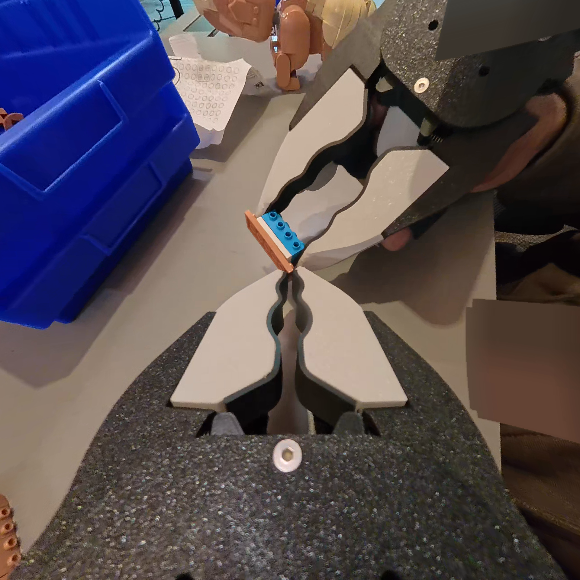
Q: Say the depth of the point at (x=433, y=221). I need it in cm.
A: I'd estimate 13.2 cm.
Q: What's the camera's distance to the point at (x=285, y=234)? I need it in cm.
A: The depth is 14.2 cm.
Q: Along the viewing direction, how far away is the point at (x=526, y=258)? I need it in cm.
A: Depth: 24.9 cm.
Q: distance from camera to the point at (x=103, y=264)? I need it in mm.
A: 192 mm.
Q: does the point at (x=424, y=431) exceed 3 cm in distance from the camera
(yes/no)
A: yes
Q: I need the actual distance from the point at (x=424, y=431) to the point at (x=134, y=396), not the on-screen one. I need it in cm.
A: Just about 7.4 cm.
